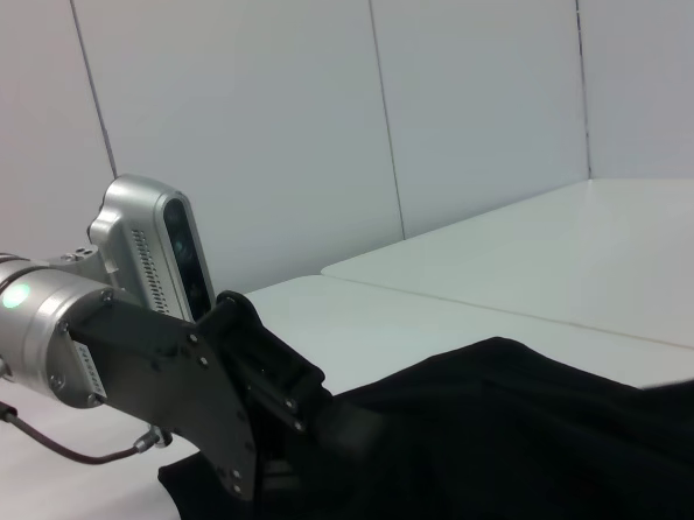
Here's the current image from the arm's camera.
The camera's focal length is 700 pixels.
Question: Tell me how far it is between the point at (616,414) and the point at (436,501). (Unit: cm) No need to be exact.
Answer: 13 cm

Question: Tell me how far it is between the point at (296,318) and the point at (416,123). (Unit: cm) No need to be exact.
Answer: 43 cm

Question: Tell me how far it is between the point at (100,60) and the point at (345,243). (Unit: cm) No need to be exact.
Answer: 40 cm

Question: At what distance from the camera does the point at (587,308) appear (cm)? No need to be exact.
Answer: 62 cm

